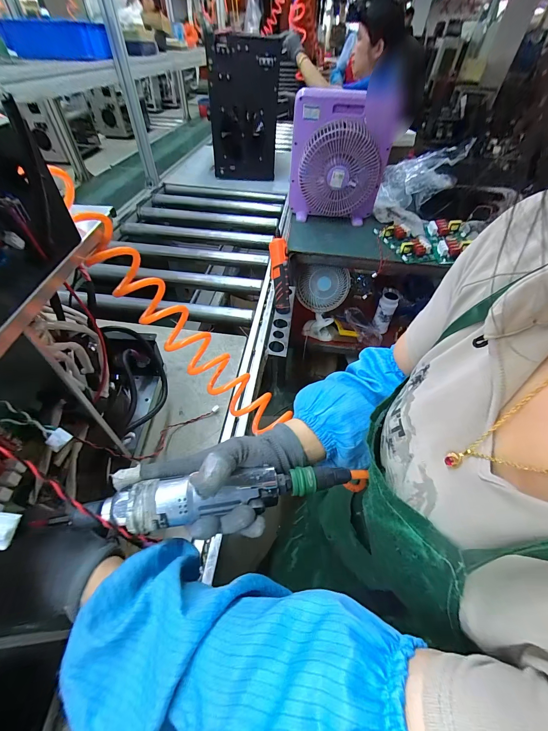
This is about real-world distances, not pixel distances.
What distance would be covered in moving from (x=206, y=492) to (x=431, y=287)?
4.838 feet

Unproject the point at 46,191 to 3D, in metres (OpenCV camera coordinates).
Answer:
(-0.220, -0.168, 0.277)

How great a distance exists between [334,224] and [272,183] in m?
0.496

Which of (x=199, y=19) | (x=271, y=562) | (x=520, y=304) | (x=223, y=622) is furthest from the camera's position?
(x=199, y=19)

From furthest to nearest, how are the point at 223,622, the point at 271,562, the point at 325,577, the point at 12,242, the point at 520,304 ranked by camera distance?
the point at 271,562
the point at 325,577
the point at 12,242
the point at 223,622
the point at 520,304

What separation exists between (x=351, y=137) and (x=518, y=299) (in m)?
0.940

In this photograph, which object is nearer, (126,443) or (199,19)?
(126,443)

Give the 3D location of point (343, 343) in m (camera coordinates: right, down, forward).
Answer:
(0.296, -0.095, 1.219)

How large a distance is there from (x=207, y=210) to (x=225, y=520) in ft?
3.991

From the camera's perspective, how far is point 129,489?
25.7 cm

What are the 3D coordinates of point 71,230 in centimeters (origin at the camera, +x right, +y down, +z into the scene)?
(-21.9, -14.6, 30.8)

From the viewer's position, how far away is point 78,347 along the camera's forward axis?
1.106 feet

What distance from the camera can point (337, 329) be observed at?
120.5cm

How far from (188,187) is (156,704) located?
1.519 meters

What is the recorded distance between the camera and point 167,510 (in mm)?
246

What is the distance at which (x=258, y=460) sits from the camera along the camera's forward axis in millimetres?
273

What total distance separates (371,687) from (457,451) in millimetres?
147

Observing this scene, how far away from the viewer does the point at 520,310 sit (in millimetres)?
170

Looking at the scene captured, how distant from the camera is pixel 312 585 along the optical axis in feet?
1.620

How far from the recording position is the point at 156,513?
24.3 cm

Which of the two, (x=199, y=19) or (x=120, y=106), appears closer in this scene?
(x=120, y=106)

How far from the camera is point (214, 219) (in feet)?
3.714

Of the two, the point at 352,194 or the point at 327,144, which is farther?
the point at 352,194
